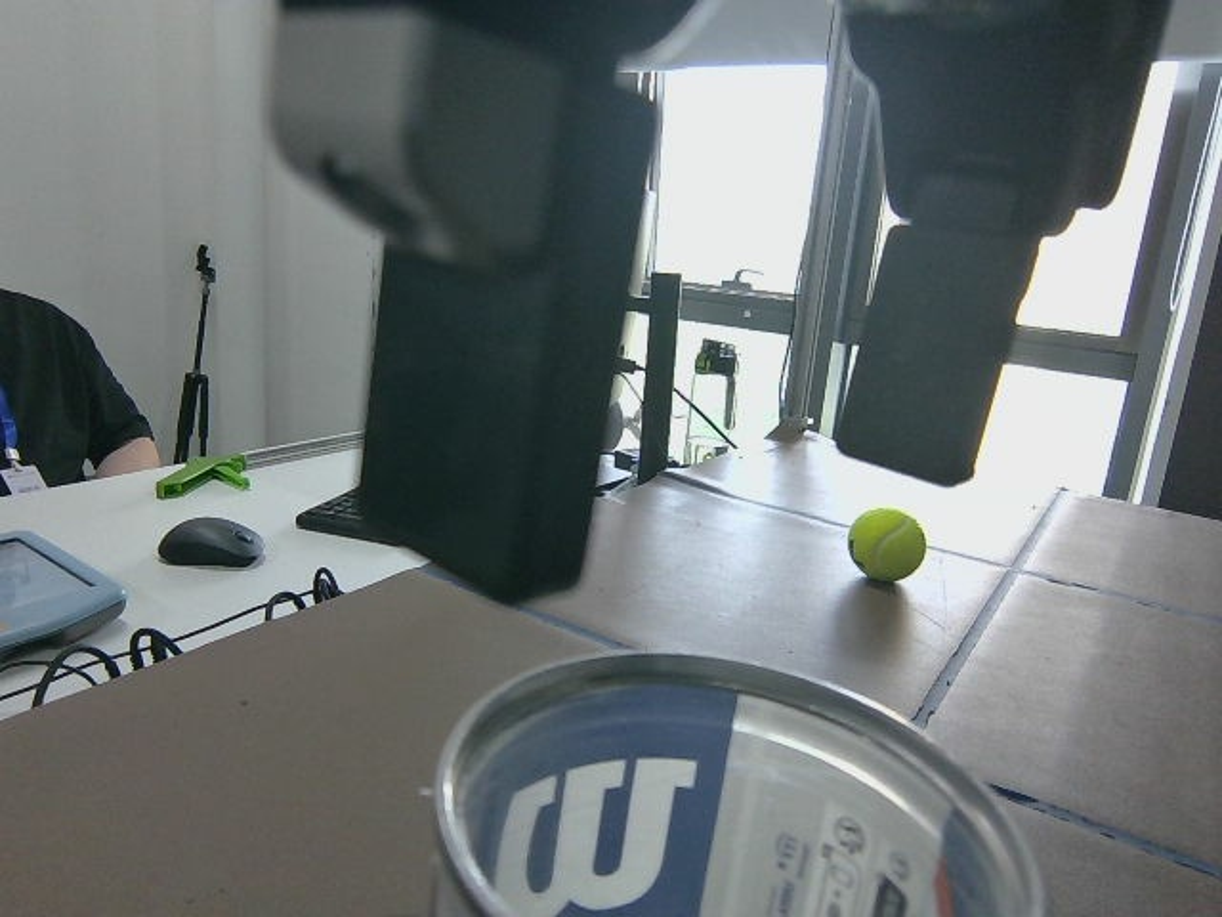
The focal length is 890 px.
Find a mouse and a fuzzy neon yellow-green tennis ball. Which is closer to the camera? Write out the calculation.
Mouse: pixel (205, 539), depth ≈ 96.0 cm
Fuzzy neon yellow-green tennis ball: pixel (884, 535), depth ≈ 77.6 cm
Comparison: 77.6 < 96.0
Closer: fuzzy neon yellow-green tennis ball
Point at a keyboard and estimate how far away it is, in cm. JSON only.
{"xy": [337, 516], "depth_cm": 109.0}
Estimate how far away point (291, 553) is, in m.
1.01
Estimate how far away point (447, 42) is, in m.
0.07
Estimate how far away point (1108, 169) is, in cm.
14.6
